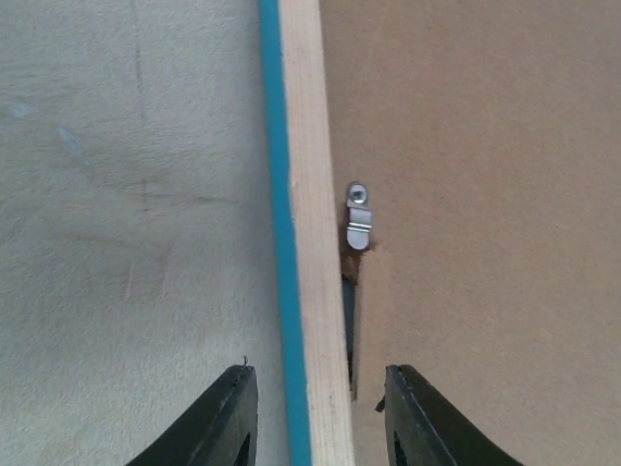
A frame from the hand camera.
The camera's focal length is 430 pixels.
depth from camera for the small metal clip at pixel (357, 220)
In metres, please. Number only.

0.155

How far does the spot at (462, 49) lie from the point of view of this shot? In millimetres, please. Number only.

187

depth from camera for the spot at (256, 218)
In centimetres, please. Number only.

14.3

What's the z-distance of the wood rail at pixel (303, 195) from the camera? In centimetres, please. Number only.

12.4

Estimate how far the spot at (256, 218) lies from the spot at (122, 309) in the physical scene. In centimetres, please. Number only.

5.0

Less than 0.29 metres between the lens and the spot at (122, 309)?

Yes

